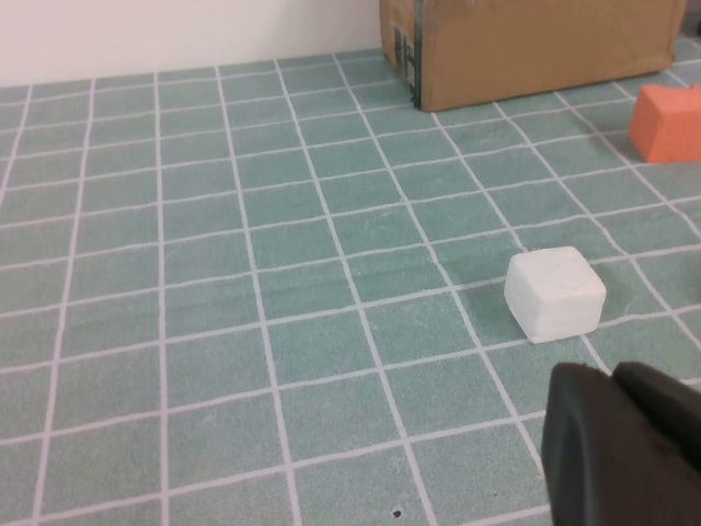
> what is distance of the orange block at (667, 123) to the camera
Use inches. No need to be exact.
Around 16 inches
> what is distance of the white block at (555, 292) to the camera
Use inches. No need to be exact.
Around 12 inches
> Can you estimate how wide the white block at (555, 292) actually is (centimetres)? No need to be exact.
Around 5 centimetres
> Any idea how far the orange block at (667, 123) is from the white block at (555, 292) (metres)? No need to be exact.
Around 0.18 metres
